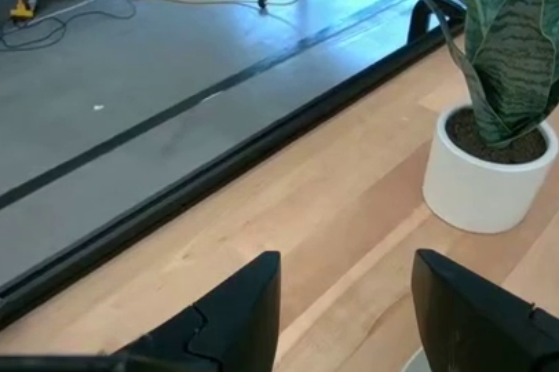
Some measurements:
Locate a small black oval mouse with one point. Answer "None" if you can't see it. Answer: None
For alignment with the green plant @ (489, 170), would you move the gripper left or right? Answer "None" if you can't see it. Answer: right
